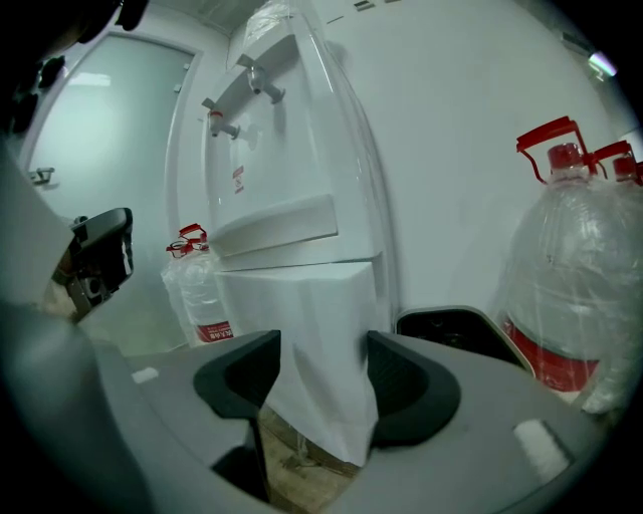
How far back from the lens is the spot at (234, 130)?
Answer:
8.3 inches
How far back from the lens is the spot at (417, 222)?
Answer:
12.9 inches
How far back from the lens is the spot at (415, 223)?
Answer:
13.0 inches
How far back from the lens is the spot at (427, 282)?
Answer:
12.9 inches
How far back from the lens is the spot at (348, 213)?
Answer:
4.9 inches
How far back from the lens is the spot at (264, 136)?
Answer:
7.3 inches
